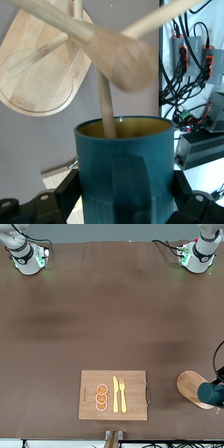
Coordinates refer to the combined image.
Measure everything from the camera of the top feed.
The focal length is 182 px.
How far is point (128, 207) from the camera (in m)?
0.09
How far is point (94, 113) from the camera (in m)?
0.41
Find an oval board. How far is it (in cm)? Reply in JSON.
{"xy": [39, 70], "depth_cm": 31.6}
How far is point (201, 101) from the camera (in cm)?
56.6
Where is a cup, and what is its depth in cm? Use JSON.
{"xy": [123, 164], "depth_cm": 10.0}
